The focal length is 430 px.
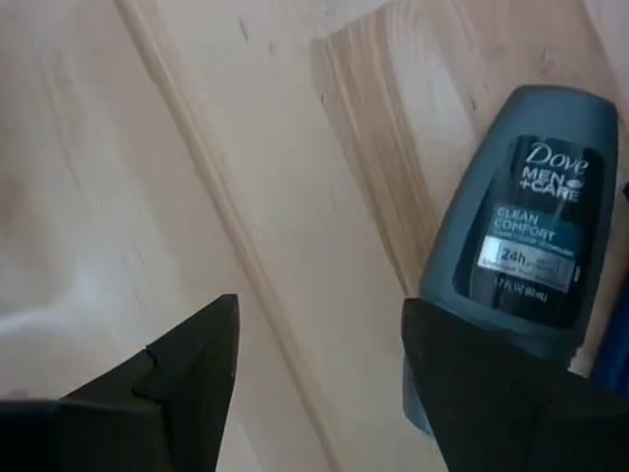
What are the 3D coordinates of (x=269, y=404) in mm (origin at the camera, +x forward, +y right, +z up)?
(179, -20, -72)

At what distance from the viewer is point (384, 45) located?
152mm

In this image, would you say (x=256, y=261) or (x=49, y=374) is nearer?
(x=256, y=261)

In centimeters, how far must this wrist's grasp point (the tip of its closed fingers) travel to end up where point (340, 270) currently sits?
5.7

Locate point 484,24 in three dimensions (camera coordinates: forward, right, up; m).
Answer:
(0.145, 0.056, 0.070)

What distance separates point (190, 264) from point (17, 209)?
0.094 m

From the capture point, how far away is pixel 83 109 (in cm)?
17.9

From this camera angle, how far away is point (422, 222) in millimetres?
157

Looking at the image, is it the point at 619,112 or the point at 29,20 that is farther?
the point at 29,20

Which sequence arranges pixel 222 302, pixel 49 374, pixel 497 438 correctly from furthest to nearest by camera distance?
pixel 49 374
pixel 222 302
pixel 497 438

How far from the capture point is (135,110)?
0.174m

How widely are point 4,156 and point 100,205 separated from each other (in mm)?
57

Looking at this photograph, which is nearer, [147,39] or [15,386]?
[147,39]

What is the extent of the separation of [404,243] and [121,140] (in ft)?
0.411

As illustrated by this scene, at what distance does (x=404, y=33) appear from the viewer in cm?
15.0

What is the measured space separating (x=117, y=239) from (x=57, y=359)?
73mm

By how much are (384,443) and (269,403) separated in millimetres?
50

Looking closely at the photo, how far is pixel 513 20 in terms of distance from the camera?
0.143 m

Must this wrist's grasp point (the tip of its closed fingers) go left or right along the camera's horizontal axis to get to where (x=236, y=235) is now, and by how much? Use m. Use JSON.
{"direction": "left", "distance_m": 0.034}

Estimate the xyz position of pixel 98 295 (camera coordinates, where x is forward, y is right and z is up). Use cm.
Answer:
(18.9, -10.0, -2.8)

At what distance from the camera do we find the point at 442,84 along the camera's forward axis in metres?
0.150

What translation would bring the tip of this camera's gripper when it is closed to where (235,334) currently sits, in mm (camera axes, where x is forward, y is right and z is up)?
(-12, -20, -3)

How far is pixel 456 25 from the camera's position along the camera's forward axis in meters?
0.147

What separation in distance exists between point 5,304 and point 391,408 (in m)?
0.191

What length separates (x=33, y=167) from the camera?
18.8 cm

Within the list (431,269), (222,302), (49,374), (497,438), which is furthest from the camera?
(49,374)

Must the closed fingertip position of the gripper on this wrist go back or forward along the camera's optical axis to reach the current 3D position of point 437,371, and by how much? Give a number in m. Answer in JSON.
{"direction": "back", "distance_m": 0.021}
